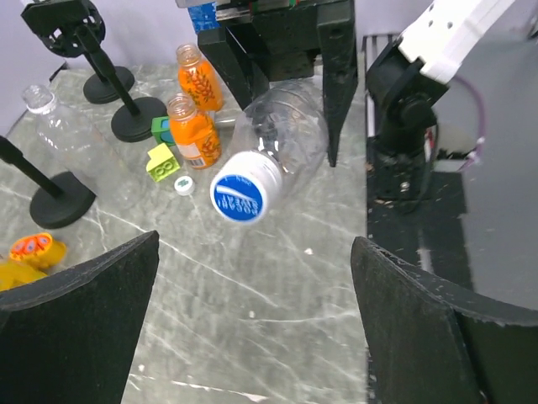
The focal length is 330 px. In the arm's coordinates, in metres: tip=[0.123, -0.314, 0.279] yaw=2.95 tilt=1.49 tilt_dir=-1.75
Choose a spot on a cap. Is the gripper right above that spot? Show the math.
Cap: pixel (245, 189)
Spot straight below the gripper: (305, 355)
Gap right in the image ≈ -0.002 m
Gap up in the image ≈ 0.020 m
Image right, in the arm's axes = (cos(yaw), sin(yaw)) = (cos(2.95), sin(2.95)) = (-0.982, 0.190)
Image up, in the arm's axes = (-sin(yaw), cos(yaw)) = (-0.190, -0.982)
Move = gap right × image right + gap up × image up = -0.002 × (-0.982, 0.190) + 0.020 × (-0.190, -0.982) = (-0.002, -0.020) m
New position = tip + move = (0.123, -0.314) + (-0.002, -0.020) = (0.121, -0.334) m
Length of the move = √((-0.002)² + (-0.020)²) = 0.02010 m
Lined up (within 0.02 m)? 0.02010 ≥ 0.02, so no
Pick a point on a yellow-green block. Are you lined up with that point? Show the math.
Yellow-green block: pixel (163, 164)
Spot straight below the gripper: (305, 355)
Gap right in the image ≈ -0.209 m
Gap up in the image ≈ 0.278 m
Image right, in the arm's axes = (cos(yaw), sin(yaw)) = (cos(2.95), sin(2.95)) = (-0.982, 0.190)
Image up, in the arm's axes = (-sin(yaw), cos(yaw)) = (-0.190, -0.982)
Move = gap right × image right + gap up × image up = -0.209 × (-0.982, 0.190) + 0.278 × (-0.190, -0.982) = (0.152, -0.313) m
New position = tip + move = (0.123, -0.314) + (0.152, -0.313) = (0.275, -0.627) m
Length of the move = √(0.152² + (-0.313)²) = 0.348 m
Lined up (within 0.02 m)? 0.348 ≥ 0.02, so no
